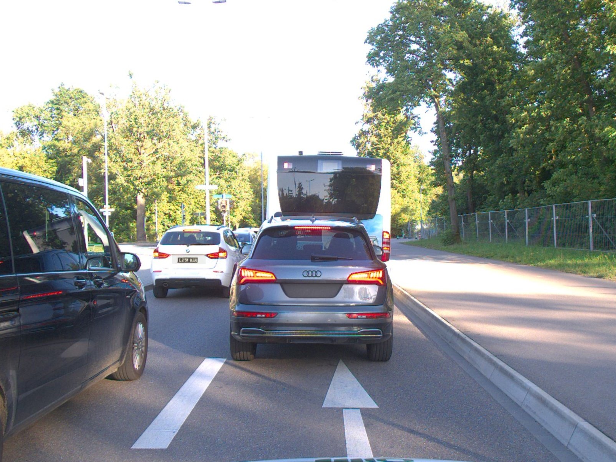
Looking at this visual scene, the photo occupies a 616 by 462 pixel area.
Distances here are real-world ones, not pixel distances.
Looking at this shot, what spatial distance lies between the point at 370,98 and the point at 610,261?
27.6 meters

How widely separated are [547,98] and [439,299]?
20222mm

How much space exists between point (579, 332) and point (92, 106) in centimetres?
8128

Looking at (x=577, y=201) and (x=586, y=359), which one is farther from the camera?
(x=577, y=201)

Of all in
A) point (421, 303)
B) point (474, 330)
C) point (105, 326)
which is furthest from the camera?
point (421, 303)

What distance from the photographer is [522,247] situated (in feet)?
89.2

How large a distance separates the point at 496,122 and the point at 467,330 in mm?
33372

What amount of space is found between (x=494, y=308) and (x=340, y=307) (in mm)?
4705

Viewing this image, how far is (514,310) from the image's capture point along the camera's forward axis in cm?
985

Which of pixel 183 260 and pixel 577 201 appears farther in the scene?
pixel 577 201

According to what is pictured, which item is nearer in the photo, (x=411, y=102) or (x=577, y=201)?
(x=577, y=201)

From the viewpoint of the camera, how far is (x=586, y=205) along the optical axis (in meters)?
24.4

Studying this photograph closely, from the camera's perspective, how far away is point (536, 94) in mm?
33660

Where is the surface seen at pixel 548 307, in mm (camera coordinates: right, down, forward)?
(3961, 1202, 10117)

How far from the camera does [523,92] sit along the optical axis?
109 ft

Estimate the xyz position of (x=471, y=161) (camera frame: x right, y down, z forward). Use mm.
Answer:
(12423, -5048, 46793)

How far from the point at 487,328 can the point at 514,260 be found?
1438 cm

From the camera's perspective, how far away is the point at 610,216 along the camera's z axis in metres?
23.2

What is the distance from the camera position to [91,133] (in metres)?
78.8

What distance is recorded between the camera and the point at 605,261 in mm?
17474

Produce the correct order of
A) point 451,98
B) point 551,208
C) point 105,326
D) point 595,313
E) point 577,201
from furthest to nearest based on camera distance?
1. point 451,98
2. point 551,208
3. point 577,201
4. point 595,313
5. point 105,326

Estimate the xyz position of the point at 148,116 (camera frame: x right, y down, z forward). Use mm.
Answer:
(-17737, -12181, 70045)

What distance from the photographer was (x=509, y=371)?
6108 mm
